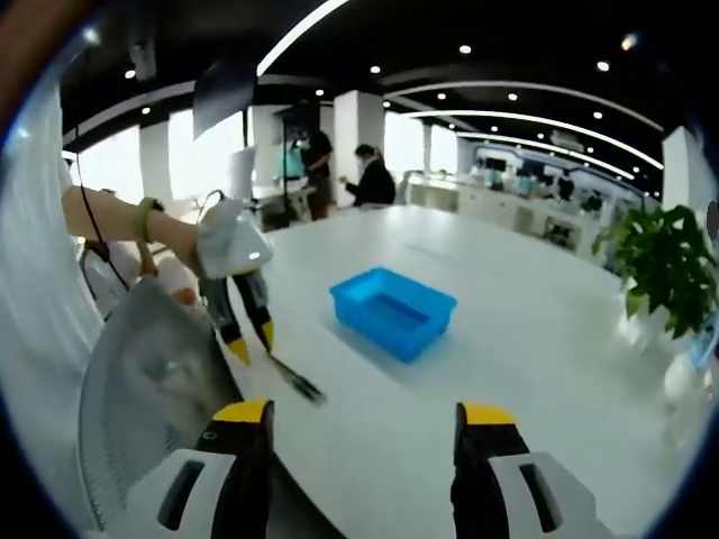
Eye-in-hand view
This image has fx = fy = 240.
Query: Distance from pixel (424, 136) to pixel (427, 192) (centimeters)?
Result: I get 306.6 centimeters.
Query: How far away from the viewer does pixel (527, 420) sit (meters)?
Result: 0.204 meters from the camera.
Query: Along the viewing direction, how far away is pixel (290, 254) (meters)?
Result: 0.653 meters, roughly.
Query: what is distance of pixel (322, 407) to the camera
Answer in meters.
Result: Around 0.248 meters.
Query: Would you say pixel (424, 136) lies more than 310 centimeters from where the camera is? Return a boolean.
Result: true
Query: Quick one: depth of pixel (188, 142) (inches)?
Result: The depth is 106.8 inches.
